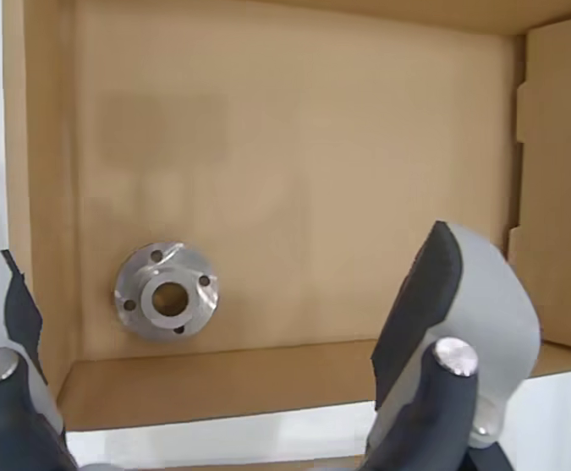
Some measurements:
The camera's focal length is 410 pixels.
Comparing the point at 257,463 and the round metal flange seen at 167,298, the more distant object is the point at 257,463.
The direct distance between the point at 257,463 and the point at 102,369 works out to 115 millimetres.
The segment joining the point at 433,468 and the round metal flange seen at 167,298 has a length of 175 millimetres.
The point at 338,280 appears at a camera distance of 261 millimetres.
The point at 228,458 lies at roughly 252 millimetres from the camera.
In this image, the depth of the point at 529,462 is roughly 351 millimetres.
